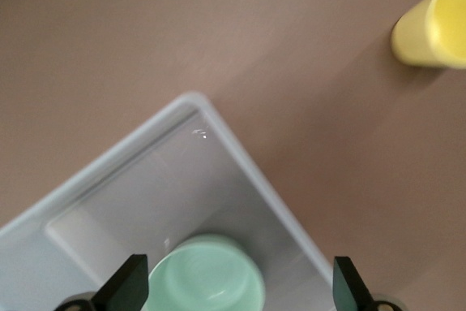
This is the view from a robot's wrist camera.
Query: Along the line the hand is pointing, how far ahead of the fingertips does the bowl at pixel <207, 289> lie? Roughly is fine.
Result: Approx. 19 cm.
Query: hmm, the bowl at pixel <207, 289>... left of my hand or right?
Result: Looks like left.
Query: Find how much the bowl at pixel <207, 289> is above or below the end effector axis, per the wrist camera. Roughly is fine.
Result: I'd say 12 cm down.
